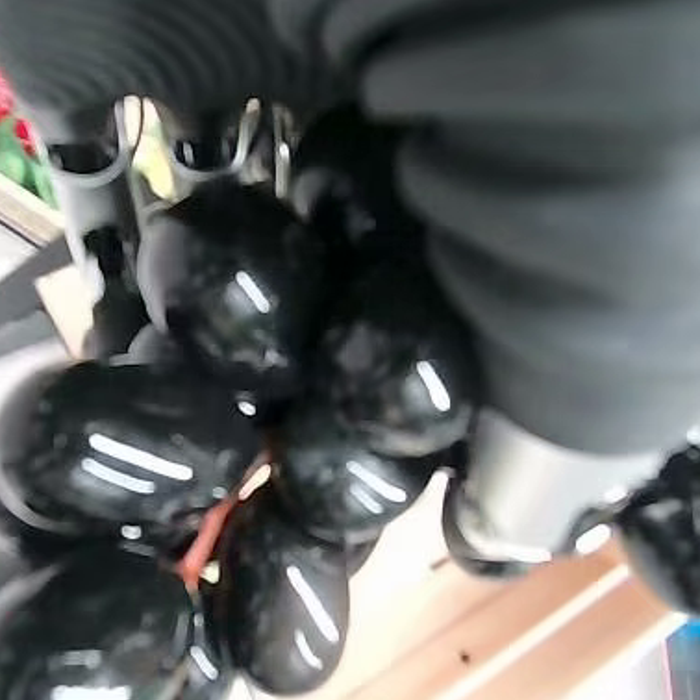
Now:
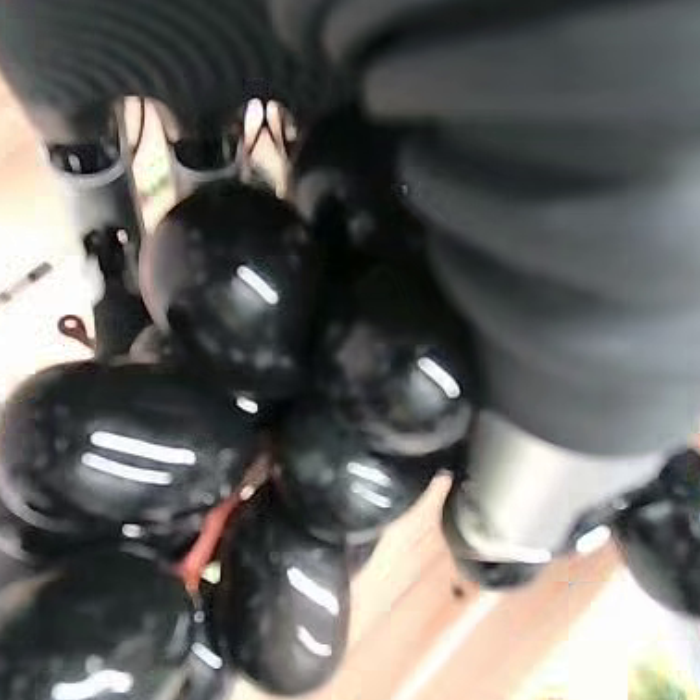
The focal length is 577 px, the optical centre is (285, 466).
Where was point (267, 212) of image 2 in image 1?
on the gripper
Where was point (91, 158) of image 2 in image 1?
on the gripper
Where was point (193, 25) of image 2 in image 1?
on the gripper
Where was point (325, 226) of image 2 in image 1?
on the gripper
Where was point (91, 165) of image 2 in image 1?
on the gripper
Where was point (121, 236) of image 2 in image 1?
on the gripper
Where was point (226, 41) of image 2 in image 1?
on the gripper
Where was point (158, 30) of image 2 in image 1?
on the gripper
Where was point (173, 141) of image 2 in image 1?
on the gripper
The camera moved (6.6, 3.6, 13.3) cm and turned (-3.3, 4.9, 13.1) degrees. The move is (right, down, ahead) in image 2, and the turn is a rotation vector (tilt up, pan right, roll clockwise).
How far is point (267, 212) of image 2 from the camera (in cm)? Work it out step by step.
Match in image 1: it moves with the camera, so can't triangulate
Depth by eye: about 7.3 cm
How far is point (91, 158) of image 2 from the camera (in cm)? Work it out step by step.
Match in image 1: it moves with the camera, so can't triangulate
Depth by eye: about 11.2 cm
